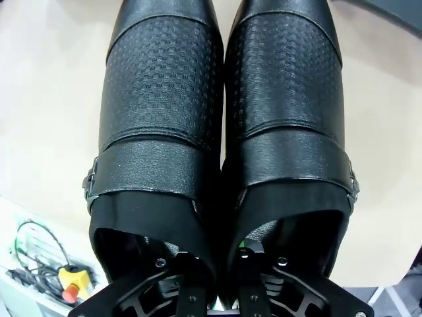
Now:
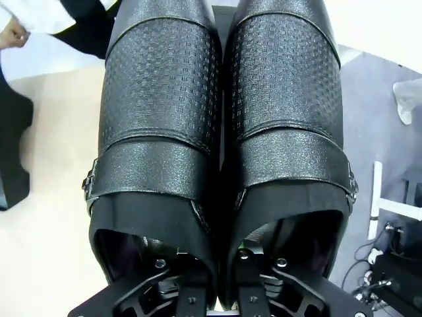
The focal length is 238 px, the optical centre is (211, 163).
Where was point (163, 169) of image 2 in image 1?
moved
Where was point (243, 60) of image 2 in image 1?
moved
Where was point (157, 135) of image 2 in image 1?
moved
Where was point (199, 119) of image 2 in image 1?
moved
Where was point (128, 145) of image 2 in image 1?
moved
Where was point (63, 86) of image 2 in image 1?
out of view
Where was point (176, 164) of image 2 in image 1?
moved
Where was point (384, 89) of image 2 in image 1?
out of view
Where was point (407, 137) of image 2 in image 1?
out of view
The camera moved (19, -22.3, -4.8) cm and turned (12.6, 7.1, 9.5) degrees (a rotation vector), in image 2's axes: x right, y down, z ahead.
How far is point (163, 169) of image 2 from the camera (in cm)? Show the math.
Match in image 1: it moved, so can't triangulate
Depth by eye: about 10.2 cm
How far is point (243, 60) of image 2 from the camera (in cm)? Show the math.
Match in image 1: it moved, so can't triangulate
Depth by eye: about 12.2 cm
